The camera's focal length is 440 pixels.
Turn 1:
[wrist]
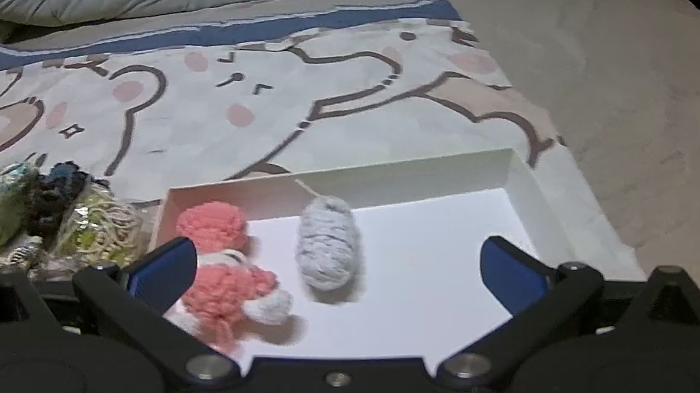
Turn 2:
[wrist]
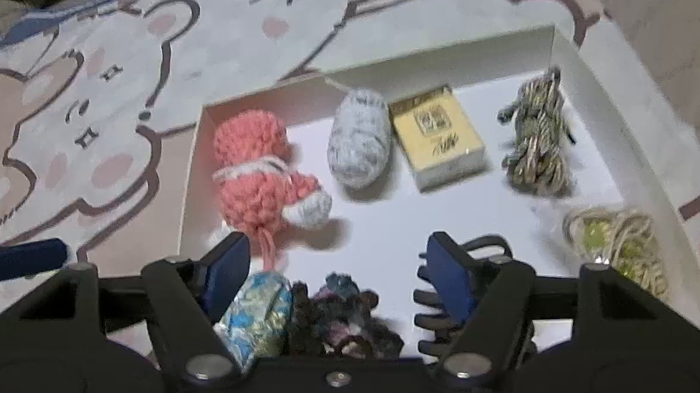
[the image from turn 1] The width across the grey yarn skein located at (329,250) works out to 0.050 metres.
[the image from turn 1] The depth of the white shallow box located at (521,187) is 0.375 metres.
